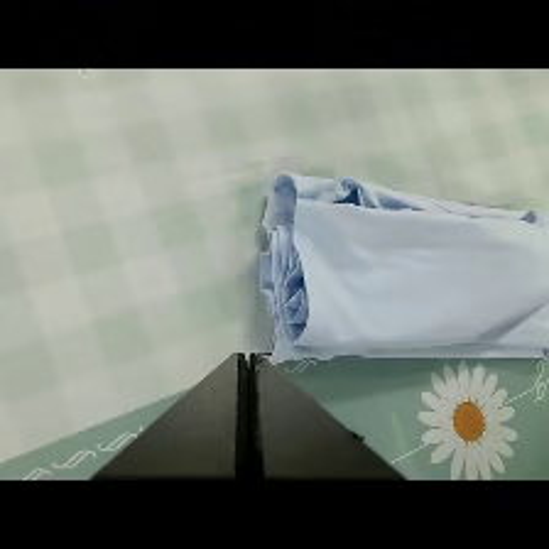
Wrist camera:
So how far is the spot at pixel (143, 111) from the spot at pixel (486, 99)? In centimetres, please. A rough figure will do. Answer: 41
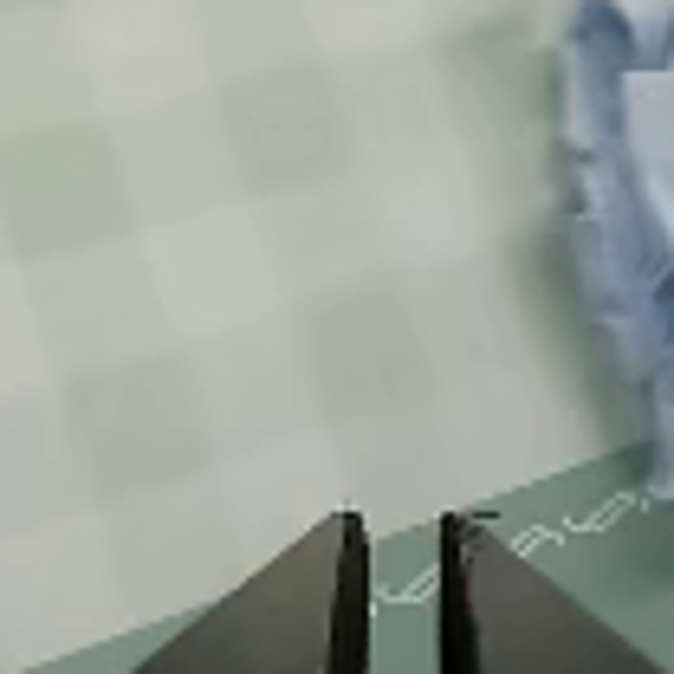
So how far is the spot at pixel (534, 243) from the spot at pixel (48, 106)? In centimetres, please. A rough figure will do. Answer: 17
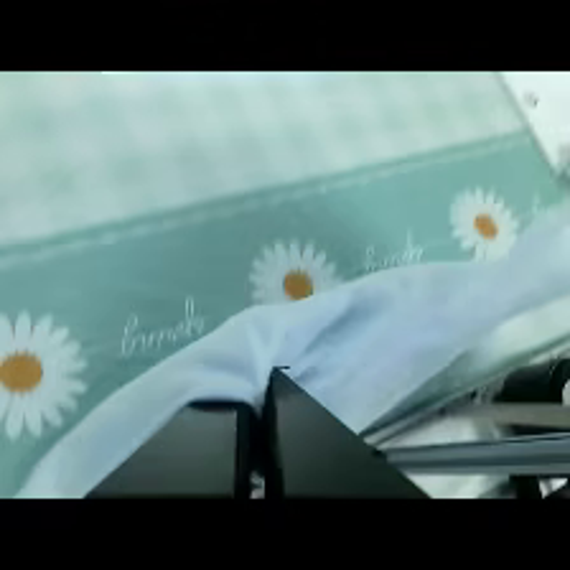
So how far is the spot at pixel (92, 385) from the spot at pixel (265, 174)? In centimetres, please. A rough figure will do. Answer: 32
